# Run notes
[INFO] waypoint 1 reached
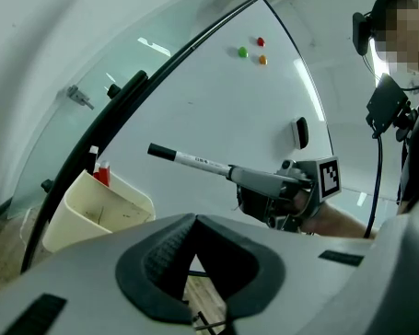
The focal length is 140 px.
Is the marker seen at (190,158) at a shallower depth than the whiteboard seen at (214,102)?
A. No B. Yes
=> B. Yes
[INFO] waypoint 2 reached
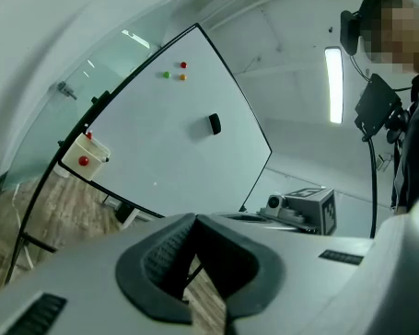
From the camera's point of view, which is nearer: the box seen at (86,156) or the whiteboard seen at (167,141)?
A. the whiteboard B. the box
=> B. the box
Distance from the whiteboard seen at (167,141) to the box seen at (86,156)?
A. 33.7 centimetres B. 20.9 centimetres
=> A. 33.7 centimetres
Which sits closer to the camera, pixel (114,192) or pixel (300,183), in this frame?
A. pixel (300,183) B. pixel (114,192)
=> B. pixel (114,192)
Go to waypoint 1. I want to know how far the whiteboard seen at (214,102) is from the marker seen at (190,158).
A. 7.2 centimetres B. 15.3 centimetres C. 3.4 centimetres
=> B. 15.3 centimetres
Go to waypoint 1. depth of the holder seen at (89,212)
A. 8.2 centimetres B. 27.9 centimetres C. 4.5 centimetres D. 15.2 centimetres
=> D. 15.2 centimetres
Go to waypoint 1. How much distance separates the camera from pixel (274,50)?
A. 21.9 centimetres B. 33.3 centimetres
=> B. 33.3 centimetres
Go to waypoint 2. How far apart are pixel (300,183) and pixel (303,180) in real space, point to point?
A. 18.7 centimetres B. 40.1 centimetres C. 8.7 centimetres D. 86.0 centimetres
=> C. 8.7 centimetres
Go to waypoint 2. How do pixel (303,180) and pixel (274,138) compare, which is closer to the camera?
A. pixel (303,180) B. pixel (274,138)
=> A. pixel (303,180)
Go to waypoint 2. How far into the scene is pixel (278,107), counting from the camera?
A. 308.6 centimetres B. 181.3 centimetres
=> A. 308.6 centimetres
